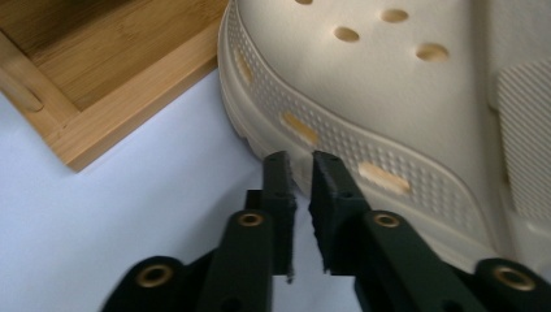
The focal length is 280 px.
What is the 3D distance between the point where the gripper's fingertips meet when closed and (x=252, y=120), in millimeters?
31

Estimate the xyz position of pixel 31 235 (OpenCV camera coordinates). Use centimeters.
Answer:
(-10.9, 3.6, 12.5)

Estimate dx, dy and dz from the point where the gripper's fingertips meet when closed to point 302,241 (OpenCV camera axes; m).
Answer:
(0.003, 0.032, 0.018)

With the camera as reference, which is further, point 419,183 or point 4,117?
point 4,117

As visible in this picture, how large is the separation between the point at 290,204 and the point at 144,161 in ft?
0.318

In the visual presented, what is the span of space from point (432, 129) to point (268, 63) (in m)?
0.062

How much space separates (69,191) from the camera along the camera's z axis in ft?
0.439

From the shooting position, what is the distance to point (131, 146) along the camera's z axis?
0.477ft

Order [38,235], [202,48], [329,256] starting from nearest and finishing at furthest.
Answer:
[329,256], [38,235], [202,48]

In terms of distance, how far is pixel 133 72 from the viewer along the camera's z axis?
15.8 centimetres

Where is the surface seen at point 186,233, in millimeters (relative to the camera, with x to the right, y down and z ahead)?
(-41, 35, 129)

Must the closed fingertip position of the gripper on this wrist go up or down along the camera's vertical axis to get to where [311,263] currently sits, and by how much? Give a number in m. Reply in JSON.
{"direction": "down", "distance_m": 0.041}

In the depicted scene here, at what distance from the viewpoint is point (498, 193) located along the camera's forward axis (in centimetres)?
8.1

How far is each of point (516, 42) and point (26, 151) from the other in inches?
7.82

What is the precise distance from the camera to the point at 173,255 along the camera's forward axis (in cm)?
12.5

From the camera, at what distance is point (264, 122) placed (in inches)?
4.19

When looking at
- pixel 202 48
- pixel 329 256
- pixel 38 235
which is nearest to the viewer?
pixel 329 256

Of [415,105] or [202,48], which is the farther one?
[202,48]

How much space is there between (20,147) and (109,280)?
0.085 m

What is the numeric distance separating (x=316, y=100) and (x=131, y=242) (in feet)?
0.334

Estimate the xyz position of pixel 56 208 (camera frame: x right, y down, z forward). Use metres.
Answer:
(-0.102, 0.024, 0.130)

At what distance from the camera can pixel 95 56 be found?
0.530ft

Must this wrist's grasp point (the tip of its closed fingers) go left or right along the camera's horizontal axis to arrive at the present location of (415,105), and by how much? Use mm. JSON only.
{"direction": "right", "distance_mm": 34}

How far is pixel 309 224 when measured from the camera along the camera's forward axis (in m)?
0.129

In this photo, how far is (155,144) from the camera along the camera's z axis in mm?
146
